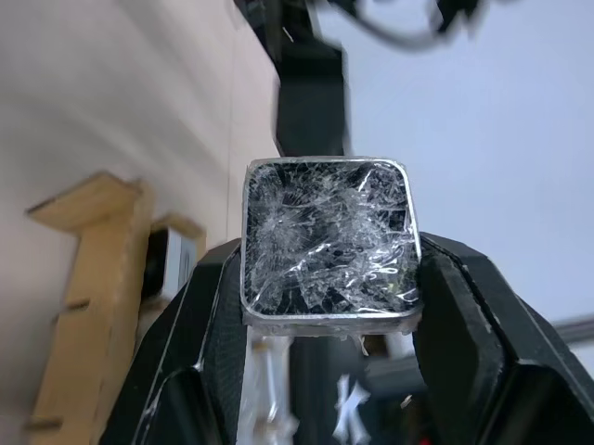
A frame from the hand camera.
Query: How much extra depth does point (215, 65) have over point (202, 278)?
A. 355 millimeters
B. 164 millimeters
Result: A. 355 millimeters
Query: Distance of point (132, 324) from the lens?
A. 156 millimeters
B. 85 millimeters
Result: A. 156 millimeters
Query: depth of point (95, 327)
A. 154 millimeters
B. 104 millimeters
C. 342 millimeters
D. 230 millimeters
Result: A. 154 millimeters
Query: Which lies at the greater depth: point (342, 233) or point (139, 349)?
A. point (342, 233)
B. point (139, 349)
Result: A. point (342, 233)
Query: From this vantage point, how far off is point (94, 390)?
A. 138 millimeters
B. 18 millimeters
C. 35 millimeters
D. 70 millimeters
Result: A. 138 millimeters
